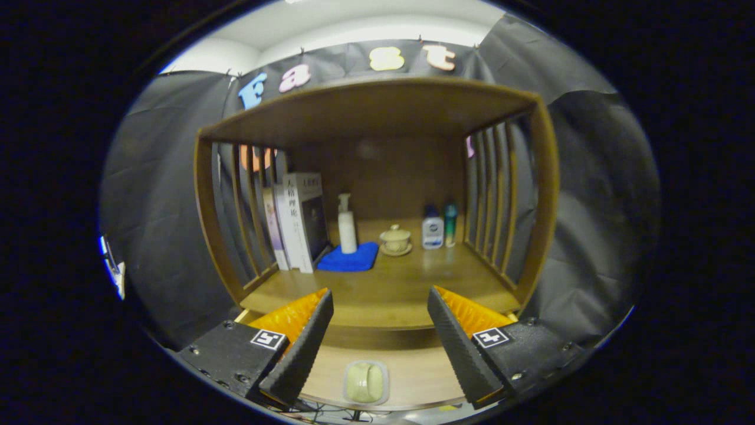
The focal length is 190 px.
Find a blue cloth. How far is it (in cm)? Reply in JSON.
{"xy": [339, 261], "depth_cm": 44.2}
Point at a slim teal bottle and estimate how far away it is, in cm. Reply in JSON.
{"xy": [449, 213], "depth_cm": 50.6}
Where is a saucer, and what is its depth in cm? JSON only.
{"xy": [389, 252], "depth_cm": 49.5}
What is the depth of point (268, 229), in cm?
40.5
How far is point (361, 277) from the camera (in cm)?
39.9
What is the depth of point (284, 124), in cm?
26.4
